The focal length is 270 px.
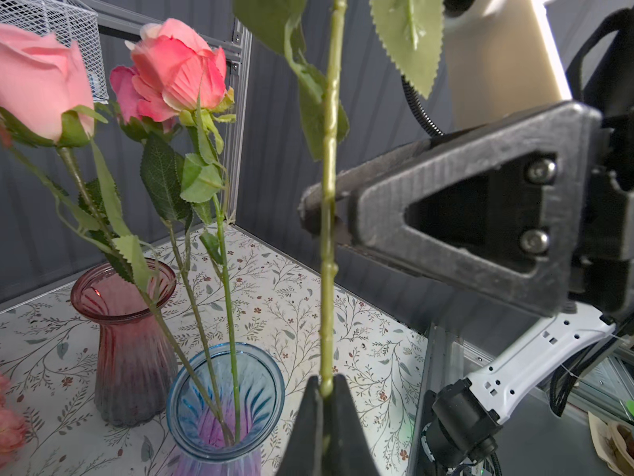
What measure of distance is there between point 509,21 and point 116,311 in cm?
43.0

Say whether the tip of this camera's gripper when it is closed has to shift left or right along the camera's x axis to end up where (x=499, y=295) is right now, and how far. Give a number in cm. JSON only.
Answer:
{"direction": "right", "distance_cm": 5.8}

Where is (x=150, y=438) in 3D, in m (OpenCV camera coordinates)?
(-0.235, 0.265, 0.385)

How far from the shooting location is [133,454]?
0.366 metres

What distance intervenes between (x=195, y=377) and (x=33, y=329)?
0.427 meters

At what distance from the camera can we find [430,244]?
0.078m

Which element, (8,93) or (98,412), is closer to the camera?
(8,93)

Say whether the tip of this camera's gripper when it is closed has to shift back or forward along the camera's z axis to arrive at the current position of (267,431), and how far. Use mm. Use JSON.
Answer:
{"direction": "forward", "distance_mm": 132}

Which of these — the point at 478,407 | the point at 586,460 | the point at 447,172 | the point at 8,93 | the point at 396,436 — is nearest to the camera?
the point at 447,172

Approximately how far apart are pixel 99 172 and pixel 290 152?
62.6 cm

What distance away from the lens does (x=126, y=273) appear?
0.211 m

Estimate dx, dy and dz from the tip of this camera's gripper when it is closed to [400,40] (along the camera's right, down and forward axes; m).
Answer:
(0.028, -0.117, 0.000)

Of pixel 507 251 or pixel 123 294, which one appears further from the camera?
pixel 123 294

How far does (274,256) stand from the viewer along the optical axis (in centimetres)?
80.0

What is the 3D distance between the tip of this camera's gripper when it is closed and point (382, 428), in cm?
47.3

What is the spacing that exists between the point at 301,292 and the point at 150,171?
20.06 inches

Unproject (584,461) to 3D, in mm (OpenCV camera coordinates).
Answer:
(527, 412, 506)

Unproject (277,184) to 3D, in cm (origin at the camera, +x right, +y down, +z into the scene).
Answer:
(-11.7, -15.2, 81.6)

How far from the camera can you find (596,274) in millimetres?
98

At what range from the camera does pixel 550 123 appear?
80 mm

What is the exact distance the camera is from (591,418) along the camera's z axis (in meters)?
0.586

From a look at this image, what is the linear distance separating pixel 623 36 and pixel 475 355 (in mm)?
705

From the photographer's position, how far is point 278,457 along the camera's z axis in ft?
1.314

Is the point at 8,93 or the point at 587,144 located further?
the point at 8,93

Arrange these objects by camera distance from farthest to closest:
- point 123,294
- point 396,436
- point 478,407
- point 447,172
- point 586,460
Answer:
point 586,460, point 396,436, point 478,407, point 123,294, point 447,172

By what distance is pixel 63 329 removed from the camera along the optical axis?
0.480m

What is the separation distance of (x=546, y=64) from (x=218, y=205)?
23.0 centimetres
